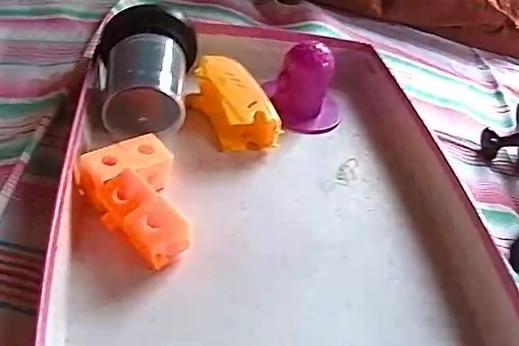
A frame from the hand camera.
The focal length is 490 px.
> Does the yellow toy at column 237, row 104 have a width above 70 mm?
No
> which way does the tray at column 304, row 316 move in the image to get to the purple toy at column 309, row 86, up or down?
up
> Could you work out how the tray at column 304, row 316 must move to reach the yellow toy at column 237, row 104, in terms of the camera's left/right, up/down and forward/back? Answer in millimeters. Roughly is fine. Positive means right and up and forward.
-31, 103, 50
